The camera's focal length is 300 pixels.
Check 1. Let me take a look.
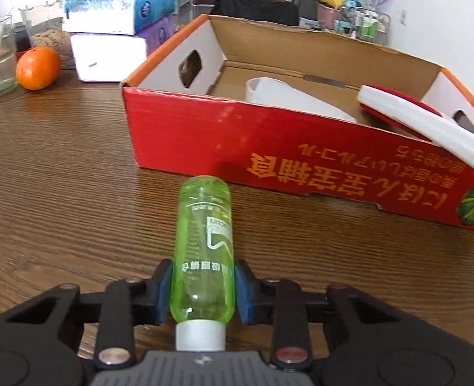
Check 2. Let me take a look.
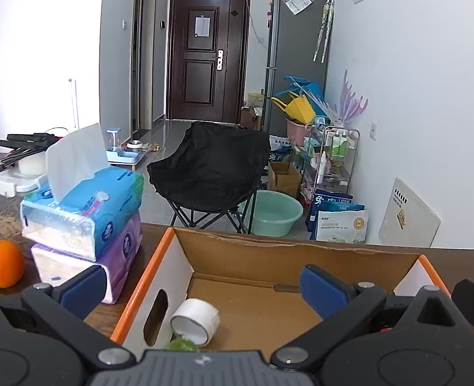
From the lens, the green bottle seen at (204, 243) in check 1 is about 13.7 centimeters away.
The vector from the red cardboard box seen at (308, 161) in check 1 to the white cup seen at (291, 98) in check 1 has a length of 5.0 centimeters.
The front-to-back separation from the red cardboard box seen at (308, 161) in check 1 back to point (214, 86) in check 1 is 13.6 centimeters.
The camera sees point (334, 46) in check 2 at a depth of 238.6 centimeters.
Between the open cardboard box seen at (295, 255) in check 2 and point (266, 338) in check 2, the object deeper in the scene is the open cardboard box seen at (295, 255) in check 2.
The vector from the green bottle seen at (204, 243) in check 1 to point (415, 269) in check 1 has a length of 15.0 centimeters.
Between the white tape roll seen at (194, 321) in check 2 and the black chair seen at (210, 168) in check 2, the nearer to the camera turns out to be the white tape roll.
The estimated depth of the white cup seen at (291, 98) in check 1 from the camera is 20.8 centimeters.
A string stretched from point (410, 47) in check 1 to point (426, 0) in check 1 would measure 29.0 centimeters.
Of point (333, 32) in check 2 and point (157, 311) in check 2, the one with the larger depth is point (333, 32) in check 2.
